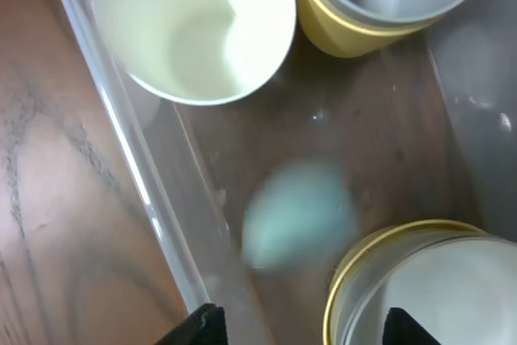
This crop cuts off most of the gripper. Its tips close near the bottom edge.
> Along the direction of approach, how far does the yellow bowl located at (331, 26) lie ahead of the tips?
0.113 m.
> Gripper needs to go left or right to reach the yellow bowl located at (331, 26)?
Right.
